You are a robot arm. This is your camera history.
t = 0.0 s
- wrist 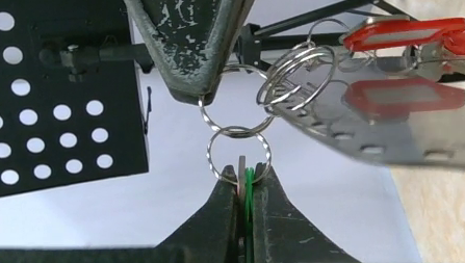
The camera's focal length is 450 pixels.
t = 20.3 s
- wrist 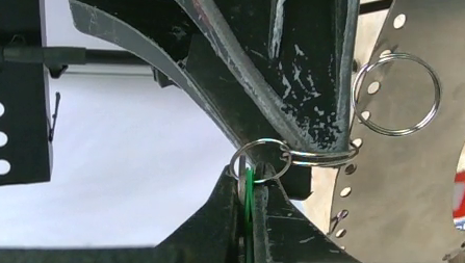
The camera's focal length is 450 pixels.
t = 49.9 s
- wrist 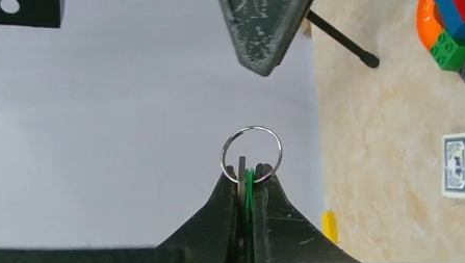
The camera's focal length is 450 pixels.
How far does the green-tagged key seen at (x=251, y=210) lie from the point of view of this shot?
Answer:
It's about 0.107 meters away.
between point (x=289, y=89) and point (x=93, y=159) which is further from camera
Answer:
Point (x=289, y=89), it's more distant.
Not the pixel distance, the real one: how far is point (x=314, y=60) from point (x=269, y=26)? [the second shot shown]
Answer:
approx 0.018 meters
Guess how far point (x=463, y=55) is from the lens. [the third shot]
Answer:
Point (x=463, y=55) sits about 0.445 meters away.
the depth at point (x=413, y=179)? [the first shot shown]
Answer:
It's 0.764 meters away.
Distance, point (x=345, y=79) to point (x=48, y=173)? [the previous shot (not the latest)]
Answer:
I get 0.604 meters.
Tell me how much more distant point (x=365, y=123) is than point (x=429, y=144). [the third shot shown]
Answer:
My estimate is 0.144 meters.
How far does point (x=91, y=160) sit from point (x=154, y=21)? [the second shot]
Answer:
Looks like 0.739 meters.
